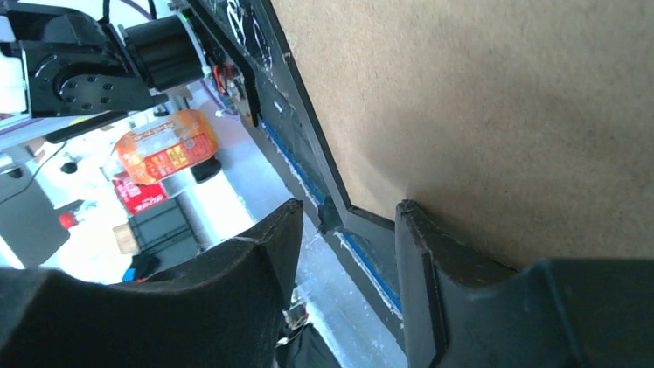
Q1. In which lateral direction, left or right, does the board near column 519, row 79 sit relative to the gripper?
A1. Going by the photo, right.

